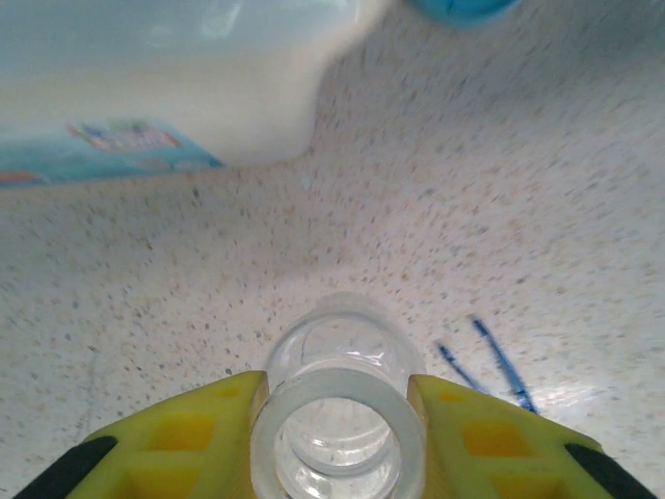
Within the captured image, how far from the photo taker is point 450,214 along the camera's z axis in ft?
0.774

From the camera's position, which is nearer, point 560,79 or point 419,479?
point 419,479

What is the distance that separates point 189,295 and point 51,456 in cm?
12.1

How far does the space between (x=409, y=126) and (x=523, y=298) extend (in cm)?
12.0

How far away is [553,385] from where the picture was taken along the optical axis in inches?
9.14

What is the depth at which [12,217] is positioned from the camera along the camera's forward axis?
0.767ft

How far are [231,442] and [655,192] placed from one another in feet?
0.913

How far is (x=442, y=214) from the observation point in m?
0.236

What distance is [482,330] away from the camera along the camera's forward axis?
23.3 centimetres

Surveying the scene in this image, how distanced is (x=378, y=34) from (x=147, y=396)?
0.251 metres

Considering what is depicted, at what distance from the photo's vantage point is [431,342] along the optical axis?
9.17 inches

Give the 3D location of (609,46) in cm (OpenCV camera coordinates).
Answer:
(16.6, -12.2, 24.0)

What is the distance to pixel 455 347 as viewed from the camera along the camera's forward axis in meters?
0.233

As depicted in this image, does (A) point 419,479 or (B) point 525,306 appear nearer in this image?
(A) point 419,479

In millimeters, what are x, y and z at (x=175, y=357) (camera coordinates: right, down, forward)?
(-90, 62, 232)

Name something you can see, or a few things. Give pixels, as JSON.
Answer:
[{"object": "clear glass vessel", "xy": [335, 359]}]

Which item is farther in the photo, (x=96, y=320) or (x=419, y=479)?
(x=96, y=320)

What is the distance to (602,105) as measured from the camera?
9.40 inches
